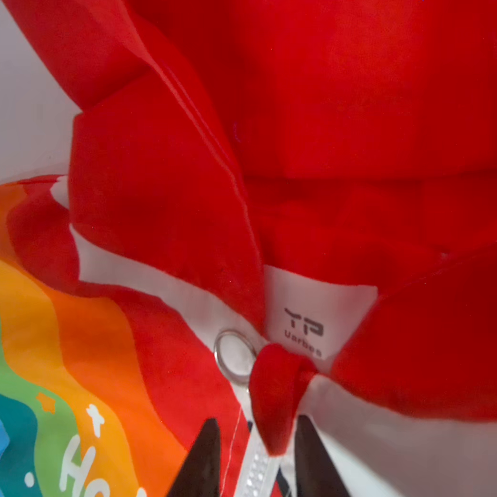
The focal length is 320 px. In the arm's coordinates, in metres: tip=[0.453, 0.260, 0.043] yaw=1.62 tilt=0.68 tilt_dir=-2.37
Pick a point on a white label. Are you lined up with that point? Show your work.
White label: pixel (333, 319)
Spot straight below the gripper: (291, 407)
Gap right in the image ≈ 0.013 m
Gap up in the image ≈ 0.028 m
Image right, in the arm's axes = (cos(yaw), sin(yaw)) = (cos(1.62), sin(1.62)) = (-0.049, 0.999)
Image up, in the arm's axes = (-sin(yaw), cos(yaw)) = (-0.999, -0.049)
Move = gap right * image right + gap up * image up = 0.013 * (-0.049, 0.999) + 0.028 * (-0.999, -0.049) = (-0.029, 0.012) m
Target = tip + move = (0.453, 0.260) + (-0.029, 0.012) = (0.424, 0.272) m
Distance to move = sqrt((-0.029)^2 + 0.012^2) = 0.031 m
Lined up (within 0.02 m)? 0.031 >= 0.02, so no
